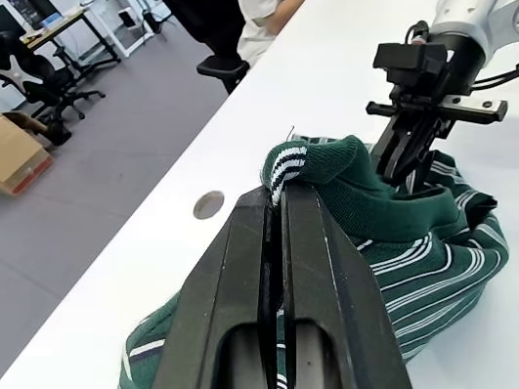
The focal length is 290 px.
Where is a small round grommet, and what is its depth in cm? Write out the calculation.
Position in the image: (208, 204)
Endpoints: (194, 217), (222, 193)
Span in pixels = sqrt((222 - 194)^2 + (217 - 193)^2) = 37 px
Actual span: about 5.2 cm
Distance = focal length * actual span / span in pixels = 290 * 5.2 / 37 = 40.8 cm
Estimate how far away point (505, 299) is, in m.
0.226
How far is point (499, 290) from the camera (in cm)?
23.2
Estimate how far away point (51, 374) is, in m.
0.340
